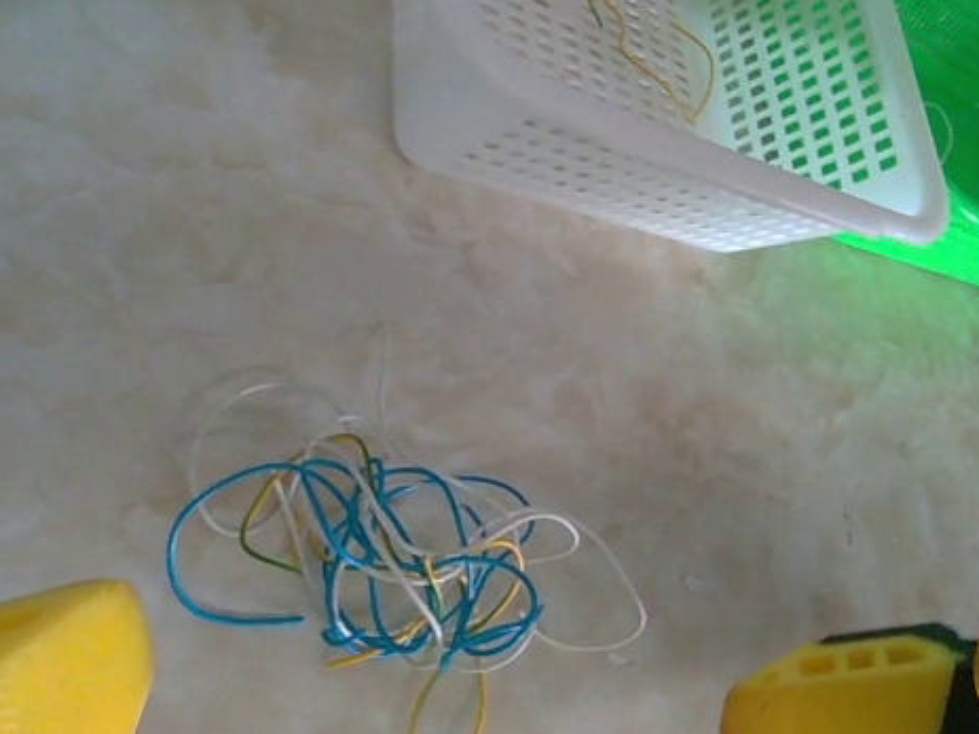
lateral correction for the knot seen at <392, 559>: left
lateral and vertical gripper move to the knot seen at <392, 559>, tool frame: left: 5 centimetres / down: 11 centimetres
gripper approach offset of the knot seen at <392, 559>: 13 centimetres
